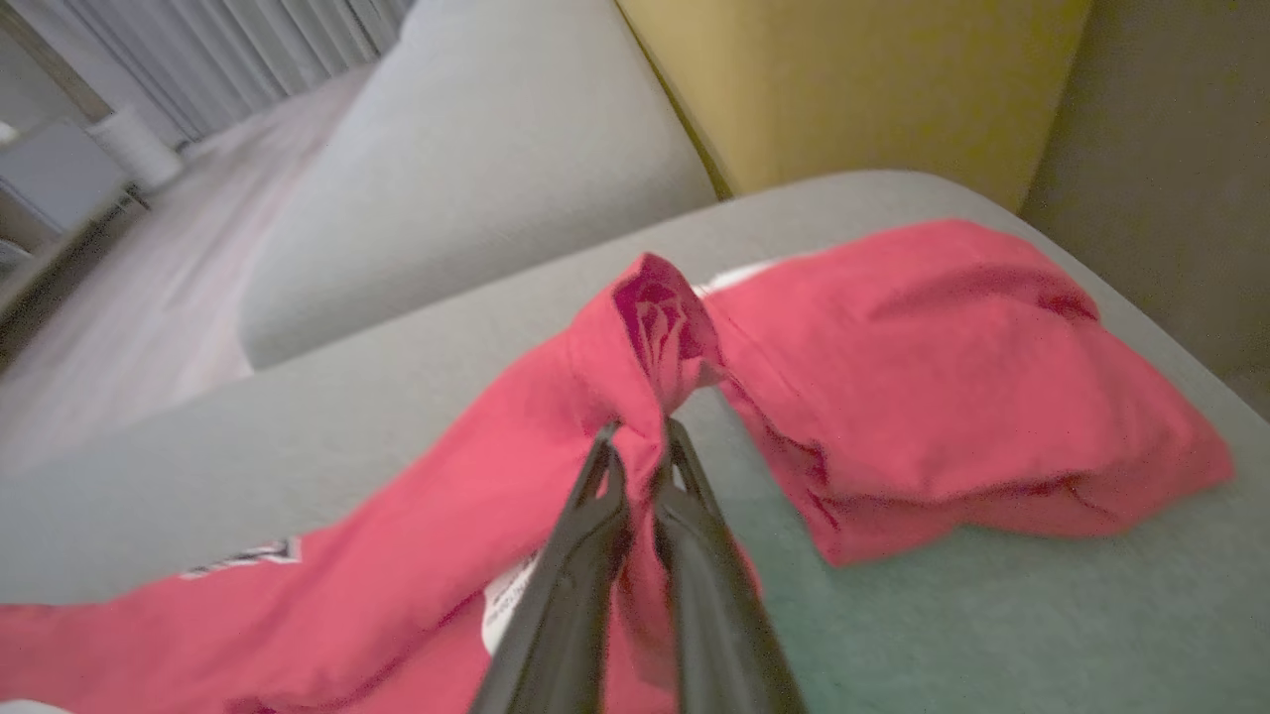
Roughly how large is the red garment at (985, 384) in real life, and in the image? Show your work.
True size ≈ 15.0 cm
Edges: (748, 431), (1137, 355)
Size in pixels = √((1137 - 748)² + (431 - 355)²) = 396 px
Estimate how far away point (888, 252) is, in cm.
21.2
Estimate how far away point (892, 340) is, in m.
0.18
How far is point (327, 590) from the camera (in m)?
0.19
